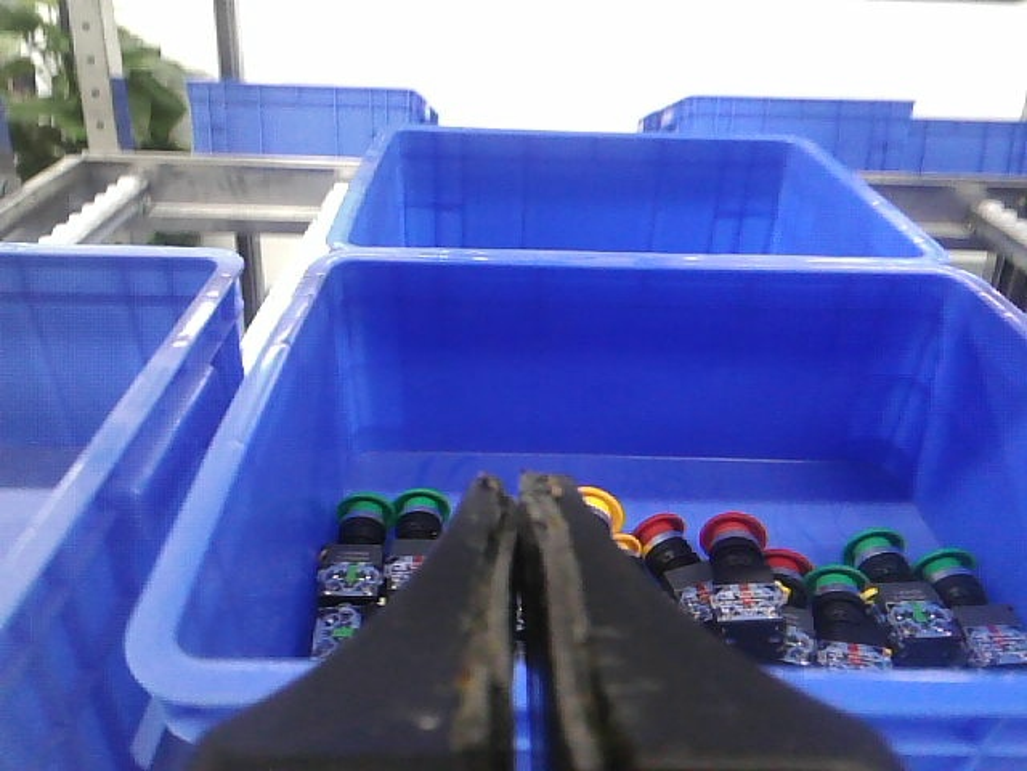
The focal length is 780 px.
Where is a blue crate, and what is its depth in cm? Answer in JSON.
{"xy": [236, 116], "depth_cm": 149.3}
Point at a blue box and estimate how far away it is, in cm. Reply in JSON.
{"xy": [434, 191], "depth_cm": 81.9}
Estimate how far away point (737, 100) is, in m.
1.52
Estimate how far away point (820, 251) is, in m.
0.71
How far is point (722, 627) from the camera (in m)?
0.42
